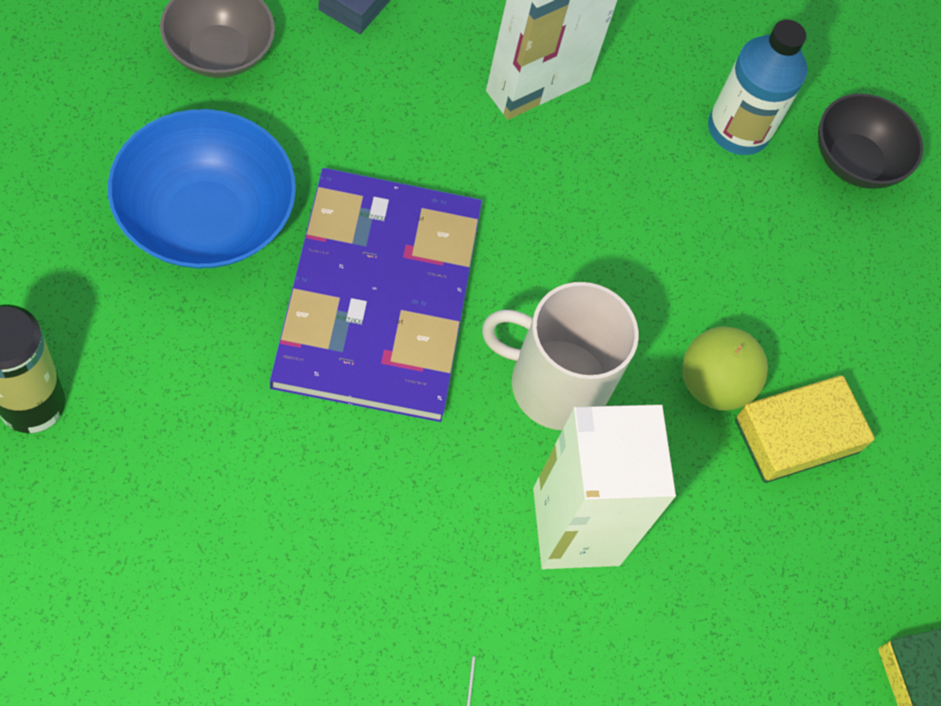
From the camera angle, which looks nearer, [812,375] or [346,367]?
[346,367]

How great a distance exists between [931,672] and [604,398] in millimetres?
338

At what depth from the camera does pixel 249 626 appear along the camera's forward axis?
1049mm

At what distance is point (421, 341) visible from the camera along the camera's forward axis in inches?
45.40

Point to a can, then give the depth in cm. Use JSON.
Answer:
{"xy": [27, 374], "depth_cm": 99.7}

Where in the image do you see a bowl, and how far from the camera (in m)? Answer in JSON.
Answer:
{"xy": [869, 141], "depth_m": 1.322}

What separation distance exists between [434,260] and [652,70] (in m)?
0.323

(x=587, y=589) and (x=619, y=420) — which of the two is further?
(x=587, y=589)

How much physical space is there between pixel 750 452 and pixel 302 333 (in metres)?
0.399

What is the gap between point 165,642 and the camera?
1036 millimetres

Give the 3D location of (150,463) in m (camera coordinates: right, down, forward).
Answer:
(-0.260, 0.090, 1.095)

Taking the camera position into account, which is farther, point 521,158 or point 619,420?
point 521,158

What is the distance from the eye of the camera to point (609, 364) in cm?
115.8

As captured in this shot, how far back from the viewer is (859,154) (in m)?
1.313

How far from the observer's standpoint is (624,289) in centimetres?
122.0

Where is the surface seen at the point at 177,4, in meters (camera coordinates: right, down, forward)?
(-0.274, -0.326, 1.255)

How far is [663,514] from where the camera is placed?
113.2 centimetres

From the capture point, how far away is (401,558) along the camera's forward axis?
1.087 meters

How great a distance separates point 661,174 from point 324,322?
0.363 m
